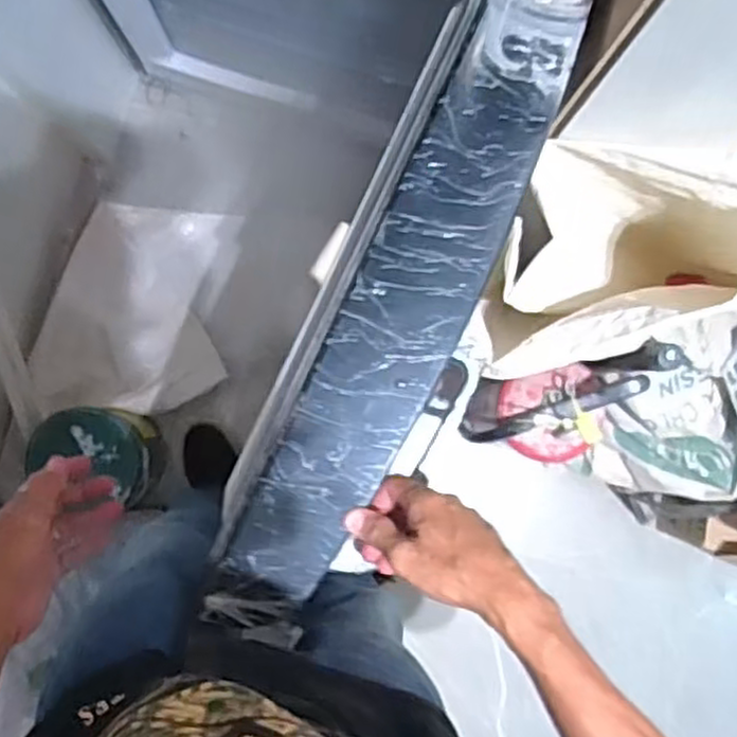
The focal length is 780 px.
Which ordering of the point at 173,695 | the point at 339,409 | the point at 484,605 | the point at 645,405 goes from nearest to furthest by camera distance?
the point at 173,695
the point at 484,605
the point at 339,409
the point at 645,405

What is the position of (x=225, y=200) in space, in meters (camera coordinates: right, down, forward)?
(-0.271, -0.316, 1.472)

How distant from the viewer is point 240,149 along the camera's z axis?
144.5cm

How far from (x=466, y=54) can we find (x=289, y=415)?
30.2 centimetres

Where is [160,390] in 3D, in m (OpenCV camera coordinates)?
(-0.337, 0.035, 1.251)

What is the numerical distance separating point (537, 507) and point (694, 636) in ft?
1.187

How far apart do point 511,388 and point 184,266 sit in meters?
0.663

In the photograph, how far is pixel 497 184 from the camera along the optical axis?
0.586 meters

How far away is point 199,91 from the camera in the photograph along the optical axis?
1403mm

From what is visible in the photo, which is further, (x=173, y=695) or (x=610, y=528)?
(x=610, y=528)

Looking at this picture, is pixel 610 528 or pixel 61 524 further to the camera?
pixel 610 528

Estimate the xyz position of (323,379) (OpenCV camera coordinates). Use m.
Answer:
(-0.034, 0.008, 0.577)

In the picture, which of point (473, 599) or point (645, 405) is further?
point (645, 405)

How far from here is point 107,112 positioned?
1.369 m

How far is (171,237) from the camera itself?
1363 millimetres

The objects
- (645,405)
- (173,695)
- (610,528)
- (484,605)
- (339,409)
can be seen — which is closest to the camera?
(173,695)

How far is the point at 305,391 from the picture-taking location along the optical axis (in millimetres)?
577

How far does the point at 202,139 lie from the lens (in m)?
1.434

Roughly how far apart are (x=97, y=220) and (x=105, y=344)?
21.6cm

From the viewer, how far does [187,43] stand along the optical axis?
1.275m

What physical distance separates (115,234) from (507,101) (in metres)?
0.944

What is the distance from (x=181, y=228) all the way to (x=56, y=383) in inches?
13.63

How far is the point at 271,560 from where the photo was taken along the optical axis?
0.563 m
